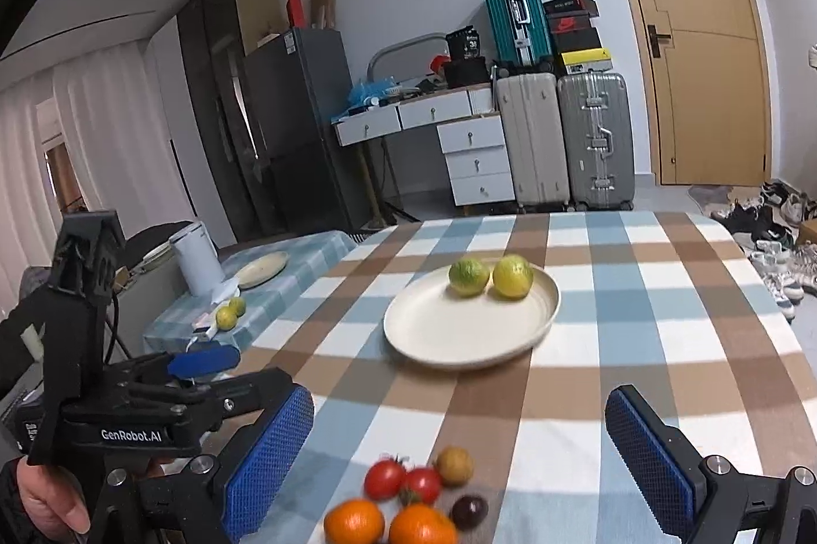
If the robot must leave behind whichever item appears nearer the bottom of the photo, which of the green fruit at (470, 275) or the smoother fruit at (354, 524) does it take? the green fruit
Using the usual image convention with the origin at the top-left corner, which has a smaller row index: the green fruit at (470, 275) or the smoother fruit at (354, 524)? the green fruit
